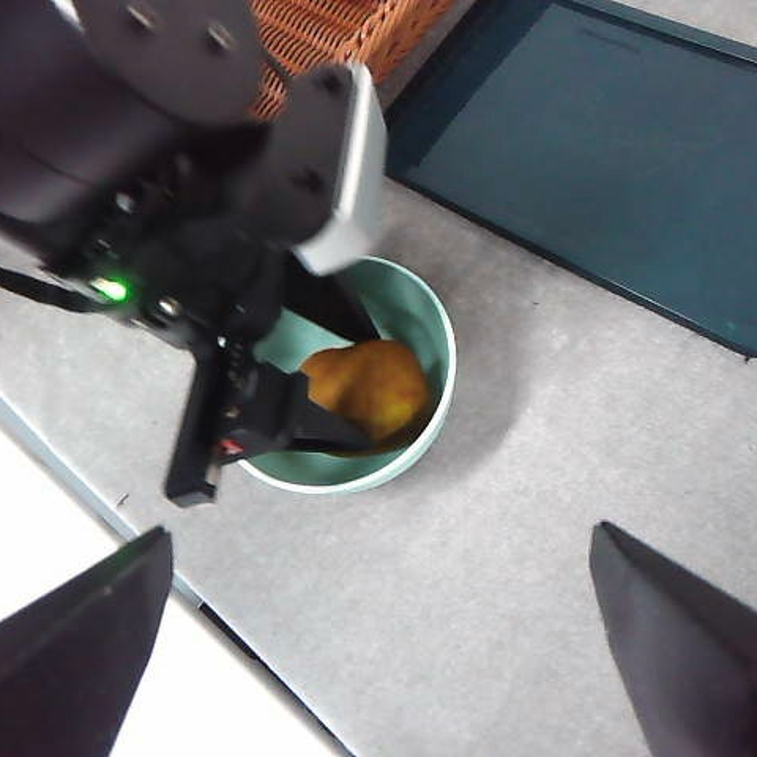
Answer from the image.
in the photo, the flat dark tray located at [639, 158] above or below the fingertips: Above.
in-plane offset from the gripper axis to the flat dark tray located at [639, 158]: Right 0.14 metres; up 0.04 metres.
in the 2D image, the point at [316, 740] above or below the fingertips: Below.
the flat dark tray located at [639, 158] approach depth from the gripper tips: 0.30 metres.
